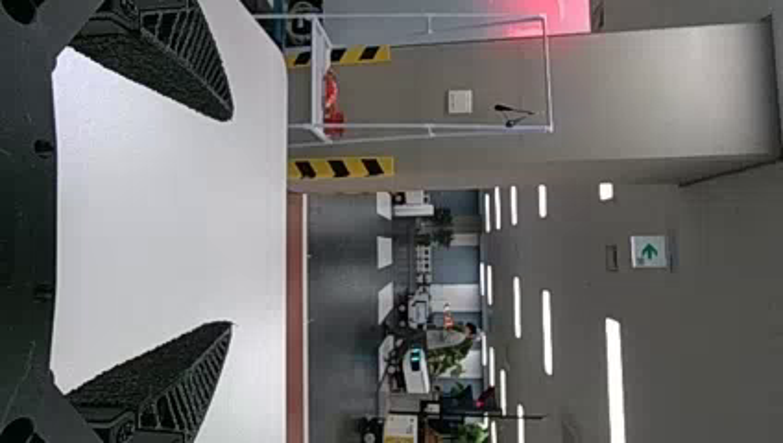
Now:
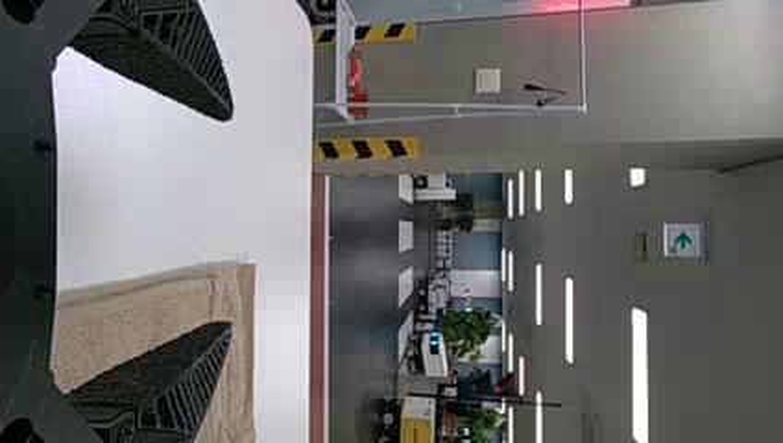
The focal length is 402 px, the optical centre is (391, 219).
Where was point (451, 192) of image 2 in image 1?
[429, 208]
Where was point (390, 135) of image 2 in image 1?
[366, 154]
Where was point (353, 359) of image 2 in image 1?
[333, 378]
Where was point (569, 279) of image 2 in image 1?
[546, 292]
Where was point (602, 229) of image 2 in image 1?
[576, 242]
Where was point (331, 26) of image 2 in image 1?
[307, 49]
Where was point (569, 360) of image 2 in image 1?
[548, 372]
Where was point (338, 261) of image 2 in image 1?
[317, 279]
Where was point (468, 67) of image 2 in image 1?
[440, 89]
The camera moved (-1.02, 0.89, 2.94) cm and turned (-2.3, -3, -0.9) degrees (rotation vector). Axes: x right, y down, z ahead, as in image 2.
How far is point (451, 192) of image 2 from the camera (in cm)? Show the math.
Same point in image 1: (429, 208)
Lens distortion: small
Without the rotation = (429, 208) rotated by (2.3, 3, 0.9) degrees = (451, 192)
Parallax in x = 451 - 451 = 0 px, too small to triangulate
Depth ~ 928.5 cm
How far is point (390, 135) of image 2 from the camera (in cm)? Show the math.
Same point in image 1: (366, 154)
Lens distortion: small
Without the rotation = (366, 154) rotated by (2.3, 3, 0.9) degrees = (388, 137)
Parallax in x = 388 - 390 = -2 px, too small to triangulate
Depth ~ 213.5 cm
